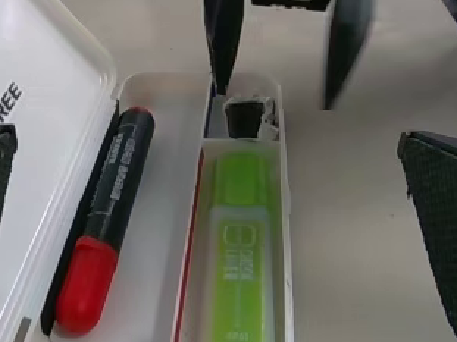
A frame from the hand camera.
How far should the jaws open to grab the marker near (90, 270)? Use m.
Approx. 0.016 m

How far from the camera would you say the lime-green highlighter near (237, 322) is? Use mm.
Approx. 197 mm

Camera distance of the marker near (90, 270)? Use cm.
Approx. 21.0 cm

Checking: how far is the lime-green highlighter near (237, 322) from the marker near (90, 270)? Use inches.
Approx. 2.2 in

